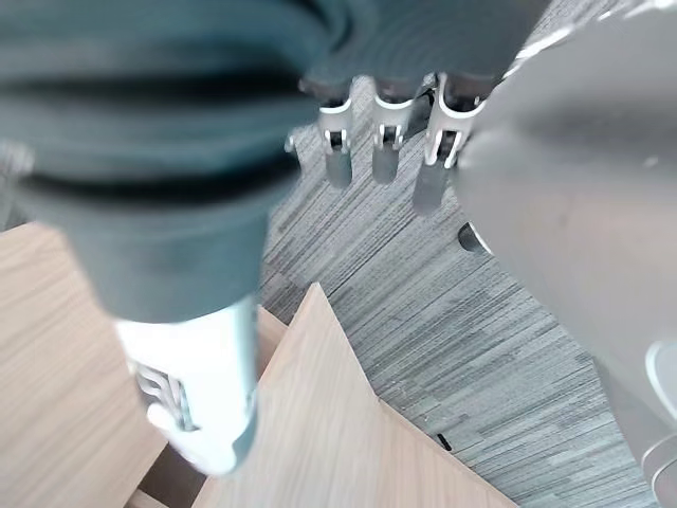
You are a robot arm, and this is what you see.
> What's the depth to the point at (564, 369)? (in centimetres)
74 centimetres.
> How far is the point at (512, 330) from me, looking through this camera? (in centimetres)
72 centimetres.
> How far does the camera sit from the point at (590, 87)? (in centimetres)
10 centimetres.
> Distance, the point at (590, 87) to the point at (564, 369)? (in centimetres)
84 centimetres.
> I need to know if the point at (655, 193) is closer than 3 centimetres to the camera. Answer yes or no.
No.
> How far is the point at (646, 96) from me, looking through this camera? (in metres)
0.08 metres.
